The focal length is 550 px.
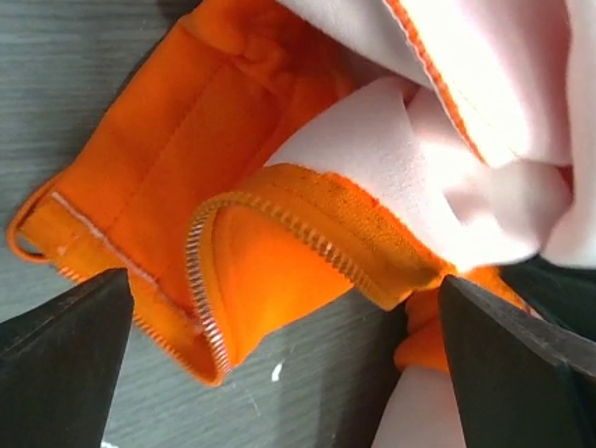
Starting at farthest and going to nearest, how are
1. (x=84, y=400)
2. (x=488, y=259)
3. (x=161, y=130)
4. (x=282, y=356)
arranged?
(x=282, y=356) → (x=161, y=130) → (x=488, y=259) → (x=84, y=400)

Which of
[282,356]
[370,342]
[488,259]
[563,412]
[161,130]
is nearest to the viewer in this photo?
[563,412]

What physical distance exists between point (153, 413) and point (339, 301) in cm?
10.6

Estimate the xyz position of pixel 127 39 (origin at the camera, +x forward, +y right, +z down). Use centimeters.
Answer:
(17.3, -5.5, -5.9)

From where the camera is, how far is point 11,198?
163 mm

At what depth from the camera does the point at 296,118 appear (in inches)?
7.59

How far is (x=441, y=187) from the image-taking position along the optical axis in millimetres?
143

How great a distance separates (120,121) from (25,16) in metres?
0.04

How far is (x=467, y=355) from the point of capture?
0.410 ft

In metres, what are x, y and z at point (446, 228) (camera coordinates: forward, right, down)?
(0.142, 0.039, 0.001)

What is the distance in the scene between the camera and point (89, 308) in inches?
4.58

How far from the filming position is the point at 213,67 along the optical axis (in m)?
0.18

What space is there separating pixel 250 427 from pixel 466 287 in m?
0.17

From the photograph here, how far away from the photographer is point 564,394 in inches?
3.22

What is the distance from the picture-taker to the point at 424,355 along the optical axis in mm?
292

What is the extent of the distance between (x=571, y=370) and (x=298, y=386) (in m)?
0.21

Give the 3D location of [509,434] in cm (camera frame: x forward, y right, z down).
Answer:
(10.2, 4.0, 4.0)

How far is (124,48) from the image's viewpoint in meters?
0.17

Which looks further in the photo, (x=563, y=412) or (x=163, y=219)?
(x=163, y=219)

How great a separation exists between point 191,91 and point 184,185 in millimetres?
32

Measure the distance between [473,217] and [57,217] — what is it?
4.82 inches

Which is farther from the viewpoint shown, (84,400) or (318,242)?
(318,242)

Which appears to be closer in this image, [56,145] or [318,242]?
[318,242]
